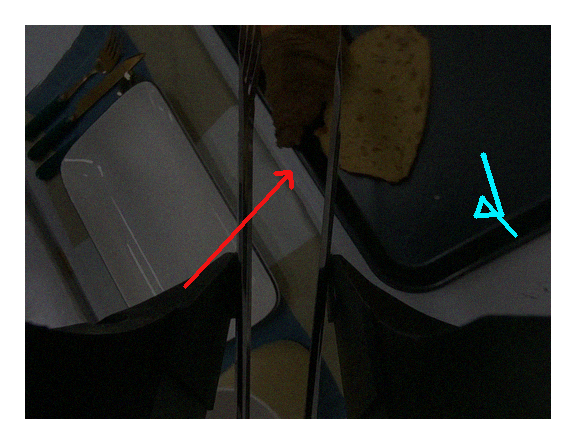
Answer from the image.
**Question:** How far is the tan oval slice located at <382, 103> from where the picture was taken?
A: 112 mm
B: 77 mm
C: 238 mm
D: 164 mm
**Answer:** C

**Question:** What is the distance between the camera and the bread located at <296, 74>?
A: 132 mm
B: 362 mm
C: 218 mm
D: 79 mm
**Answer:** C

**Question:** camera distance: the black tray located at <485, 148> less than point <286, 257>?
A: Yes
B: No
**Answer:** A

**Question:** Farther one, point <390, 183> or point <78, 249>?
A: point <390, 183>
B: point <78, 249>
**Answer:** B

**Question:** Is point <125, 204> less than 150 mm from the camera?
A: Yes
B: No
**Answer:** B

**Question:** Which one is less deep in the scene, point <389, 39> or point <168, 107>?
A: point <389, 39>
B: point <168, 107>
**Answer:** A

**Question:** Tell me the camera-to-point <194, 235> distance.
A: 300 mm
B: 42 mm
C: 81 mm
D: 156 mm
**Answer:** A

